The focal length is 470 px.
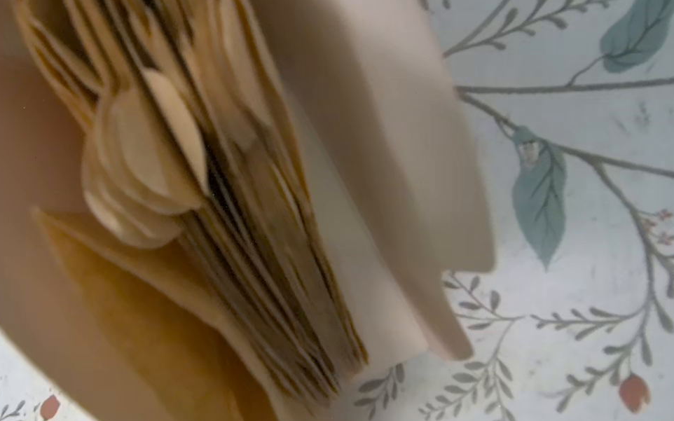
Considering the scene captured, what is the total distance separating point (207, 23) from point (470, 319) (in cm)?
12.9

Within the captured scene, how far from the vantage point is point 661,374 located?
16.1 centimetres

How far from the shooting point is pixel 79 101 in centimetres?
6.2

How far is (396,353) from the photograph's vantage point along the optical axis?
0.159 meters

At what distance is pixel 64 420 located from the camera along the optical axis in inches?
6.39

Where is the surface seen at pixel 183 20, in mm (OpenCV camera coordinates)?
(-21, -24, 61)

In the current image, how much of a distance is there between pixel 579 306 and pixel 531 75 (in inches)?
2.67

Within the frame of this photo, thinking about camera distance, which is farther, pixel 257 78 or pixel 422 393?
pixel 422 393

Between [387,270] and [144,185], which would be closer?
[144,185]

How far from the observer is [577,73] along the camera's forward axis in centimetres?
15.9

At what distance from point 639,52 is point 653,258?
5.7cm

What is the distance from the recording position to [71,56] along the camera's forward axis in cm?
6.1

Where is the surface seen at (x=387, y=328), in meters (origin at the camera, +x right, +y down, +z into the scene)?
(0.015, 0.036, 0.158)

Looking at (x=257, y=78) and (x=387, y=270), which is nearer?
(x=257, y=78)

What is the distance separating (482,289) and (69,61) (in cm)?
13.6

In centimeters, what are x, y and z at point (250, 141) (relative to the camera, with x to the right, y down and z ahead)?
(-1.3, -0.9, 6.8)

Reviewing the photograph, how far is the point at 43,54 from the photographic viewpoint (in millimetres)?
61

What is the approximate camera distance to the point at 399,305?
157 mm

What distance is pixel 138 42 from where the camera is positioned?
6.1 cm

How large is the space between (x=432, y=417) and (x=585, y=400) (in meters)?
0.045

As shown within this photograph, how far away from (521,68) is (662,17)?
0.129 ft
